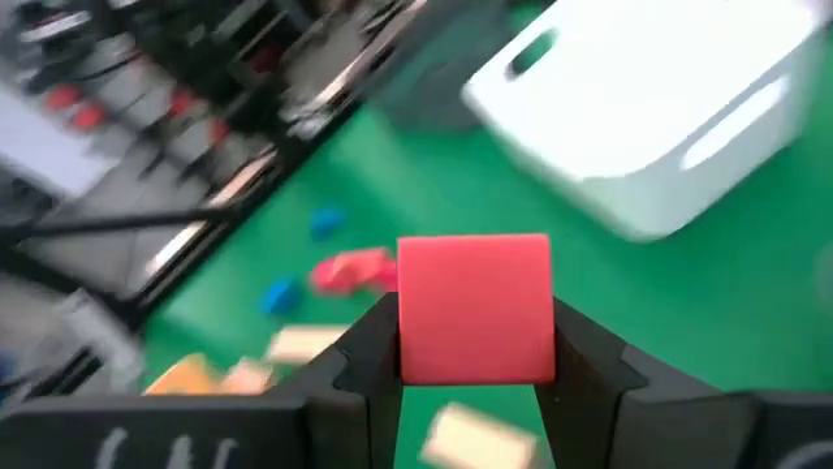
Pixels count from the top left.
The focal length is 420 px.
Which is nearer to us in this shot, the tan block at 473,442 or the blue block at 281,300?
tan block
open gripper how much for the blue block at 281,300? In cm, please. Just the number.
3.8
Tell me how far into the scene the white bin sits, measured from the camera. In cm, please. Just the number.
33.1
I'd like to know the distance between the white bin at 660,102 and the blue block at 281,300. In cm, please. Just the number.
39.5
